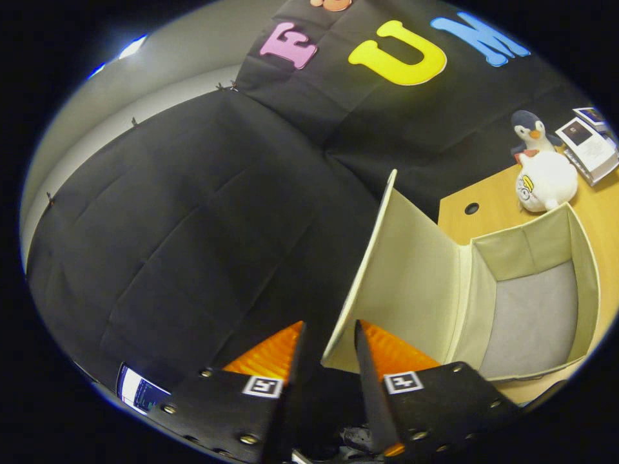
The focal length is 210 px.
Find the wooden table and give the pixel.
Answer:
(609, 193)

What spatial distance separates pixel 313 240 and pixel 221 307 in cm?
41.3

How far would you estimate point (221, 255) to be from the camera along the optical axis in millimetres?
580

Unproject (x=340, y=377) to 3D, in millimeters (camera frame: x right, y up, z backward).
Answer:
(111, -677, -659)

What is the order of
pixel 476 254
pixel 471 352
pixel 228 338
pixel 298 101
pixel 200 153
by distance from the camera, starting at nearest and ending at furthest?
1. pixel 471 352
2. pixel 476 254
3. pixel 228 338
4. pixel 200 153
5. pixel 298 101

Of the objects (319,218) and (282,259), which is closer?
(282,259)

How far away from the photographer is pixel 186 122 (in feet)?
2.007

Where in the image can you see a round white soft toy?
(547,182)

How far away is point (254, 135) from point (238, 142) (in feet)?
0.277

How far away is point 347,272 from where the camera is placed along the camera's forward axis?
2.674 feet

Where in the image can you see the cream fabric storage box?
(525,303)

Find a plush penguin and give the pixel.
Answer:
(530,131)

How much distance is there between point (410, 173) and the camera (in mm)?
813

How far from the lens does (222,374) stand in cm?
6.4

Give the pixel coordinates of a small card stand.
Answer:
(587, 149)

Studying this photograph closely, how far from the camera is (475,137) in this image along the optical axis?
20.26 inches

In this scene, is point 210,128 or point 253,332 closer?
point 253,332

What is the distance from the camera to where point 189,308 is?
48.2cm

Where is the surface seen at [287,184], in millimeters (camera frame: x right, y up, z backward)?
(-82, 202, -768)

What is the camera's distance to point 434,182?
2.529 ft

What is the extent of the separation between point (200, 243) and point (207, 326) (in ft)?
0.896

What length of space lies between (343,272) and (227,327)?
1.607 ft
